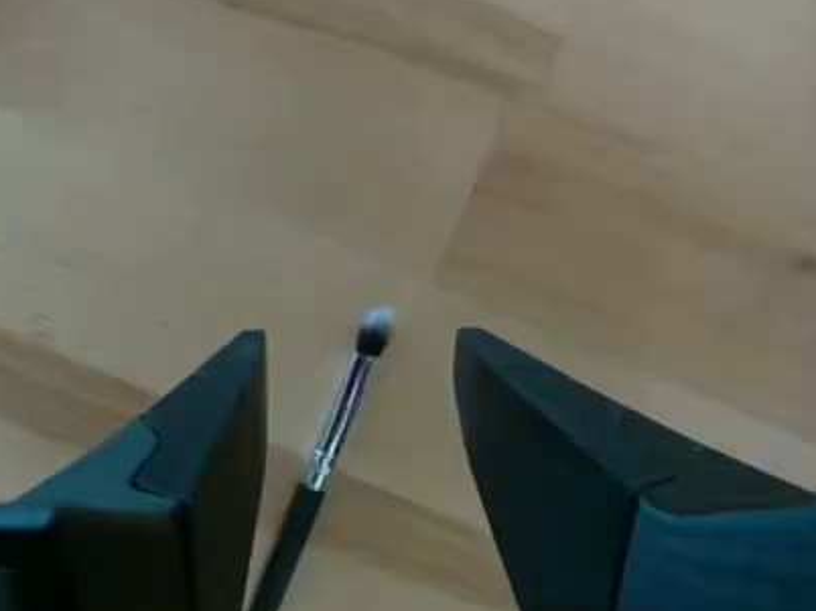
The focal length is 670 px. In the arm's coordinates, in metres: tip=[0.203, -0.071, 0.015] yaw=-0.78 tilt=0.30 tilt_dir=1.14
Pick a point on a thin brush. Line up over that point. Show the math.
Thin brush: pixel (342, 413)
Spot straight below the gripper: (376, 324)
Gap right in the picture ≈ -0.007 m
Gap up in the picture ≈ -0.020 m
Picture right, in the arm's axes = (cos(yaw), sin(yaw)) = (cos(-0.78), sin(-0.78)) = (0.711, -0.703)
Picture up, in the arm's axes = (-sin(yaw), cos(yaw)) = (0.703, 0.711)
Move = gap right × picture right + gap up × picture up = -0.007 × (0.711, -0.703) + (-0.020) × (0.703, 0.711) = (-0.019, -0.009) m
New position = tip + move = (0.203, -0.071) + (-0.019, -0.009) = (0.184, -0.080) m
Distance to move = √((-0.019)² + (-0.009)²) = 0.021 m
Lined up already (within 0.02 m)? 0.021 ≥ 0.02, so no
